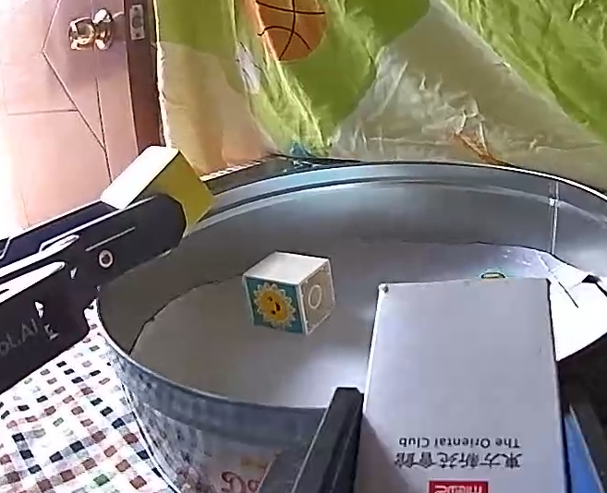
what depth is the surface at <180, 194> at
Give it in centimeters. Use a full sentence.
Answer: The distance from the camera to the surface at <180, 194> is 19.6 cm.
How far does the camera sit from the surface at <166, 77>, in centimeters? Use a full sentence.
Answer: The surface at <166, 77> appears at a camera distance of 76.8 cm.
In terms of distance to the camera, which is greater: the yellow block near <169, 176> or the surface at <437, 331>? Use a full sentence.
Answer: As for the yellow block near <169, 176> and the surface at <437, 331>, the farther away is the yellow block near <169, 176>.
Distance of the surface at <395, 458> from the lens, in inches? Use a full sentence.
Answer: The camera is separated from the surface at <395, 458> by 4.0 in.
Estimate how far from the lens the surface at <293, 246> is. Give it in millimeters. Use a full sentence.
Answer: Seen from the camera, the surface at <293, 246> lies at a depth of 398 mm.
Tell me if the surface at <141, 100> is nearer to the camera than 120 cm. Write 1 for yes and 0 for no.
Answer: 1
